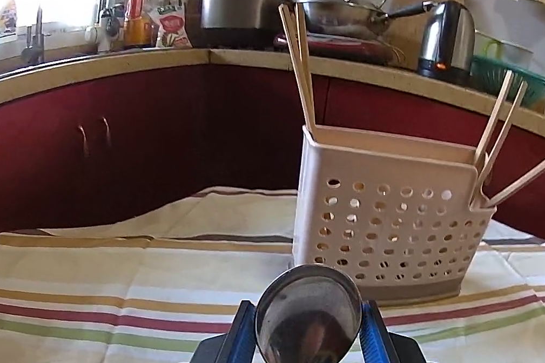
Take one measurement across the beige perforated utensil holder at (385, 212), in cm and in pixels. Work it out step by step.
Physical size ≈ 15.2 cm
Opposite edges: (385, 300), (403, 136)
Apparent size = √((403 - 385)² + (300 - 136)²) = 165 px
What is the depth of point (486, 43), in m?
0.792
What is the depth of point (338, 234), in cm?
26.0
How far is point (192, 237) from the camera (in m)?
0.379
